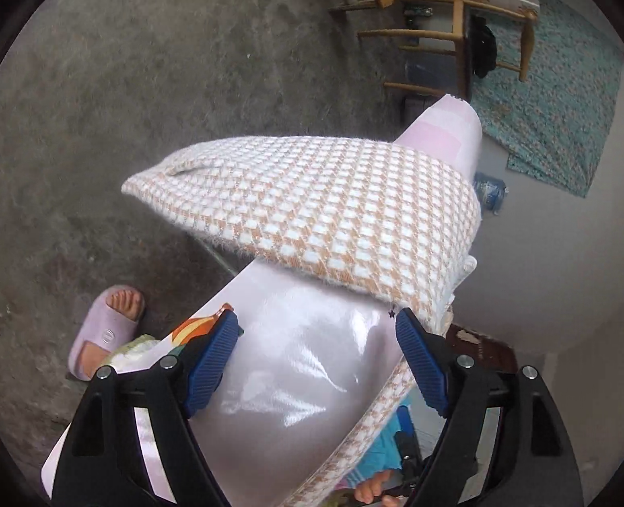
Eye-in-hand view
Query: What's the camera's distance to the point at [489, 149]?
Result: 4.1 feet
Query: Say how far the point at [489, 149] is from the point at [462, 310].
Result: 6.2 feet
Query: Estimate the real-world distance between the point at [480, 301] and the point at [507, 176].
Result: 4.8 feet
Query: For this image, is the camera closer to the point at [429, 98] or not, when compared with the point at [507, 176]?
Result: Yes
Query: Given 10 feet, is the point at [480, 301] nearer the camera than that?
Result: Yes
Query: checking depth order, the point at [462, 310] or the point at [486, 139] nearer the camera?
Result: The point at [486, 139]
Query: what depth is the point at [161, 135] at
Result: 1.3 feet
